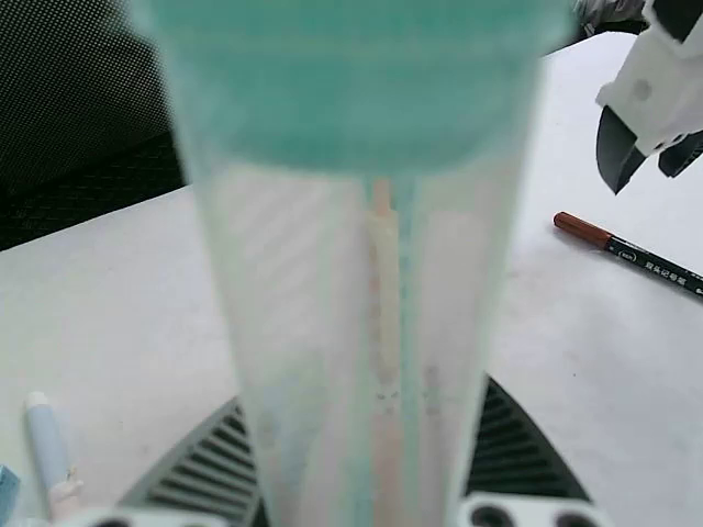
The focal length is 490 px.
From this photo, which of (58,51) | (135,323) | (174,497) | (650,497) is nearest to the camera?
(174,497)

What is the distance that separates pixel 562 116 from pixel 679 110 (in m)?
0.26

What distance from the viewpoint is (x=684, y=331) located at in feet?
0.88

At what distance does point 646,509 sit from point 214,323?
0.24 metres

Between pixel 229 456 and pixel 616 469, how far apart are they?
198 millimetres

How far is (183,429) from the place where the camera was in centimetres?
25.6

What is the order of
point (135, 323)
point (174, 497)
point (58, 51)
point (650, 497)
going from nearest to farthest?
point (174, 497), point (650, 497), point (135, 323), point (58, 51)

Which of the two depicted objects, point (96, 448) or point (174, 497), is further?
point (96, 448)

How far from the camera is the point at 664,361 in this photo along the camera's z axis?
25.6cm

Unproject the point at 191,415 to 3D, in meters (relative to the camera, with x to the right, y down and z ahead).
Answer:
(-0.085, 0.080, 0.263)

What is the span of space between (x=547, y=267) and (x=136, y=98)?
56.5 centimetres

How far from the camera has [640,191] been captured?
1.220 ft

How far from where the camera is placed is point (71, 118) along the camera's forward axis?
622mm

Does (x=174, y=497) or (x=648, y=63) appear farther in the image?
(x=648, y=63)

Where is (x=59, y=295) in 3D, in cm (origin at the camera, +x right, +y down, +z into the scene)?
(-20.9, 2.2, 35.5)

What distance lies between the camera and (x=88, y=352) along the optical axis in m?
0.31

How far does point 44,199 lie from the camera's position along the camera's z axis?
0.67 meters

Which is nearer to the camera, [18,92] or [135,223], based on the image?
[135,223]

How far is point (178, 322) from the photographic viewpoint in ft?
1.05

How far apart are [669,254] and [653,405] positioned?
12.3 centimetres

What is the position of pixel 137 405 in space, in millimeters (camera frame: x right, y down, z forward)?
(-118, 77, 273)

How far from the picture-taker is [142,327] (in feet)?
1.05

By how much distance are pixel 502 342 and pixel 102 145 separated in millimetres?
603
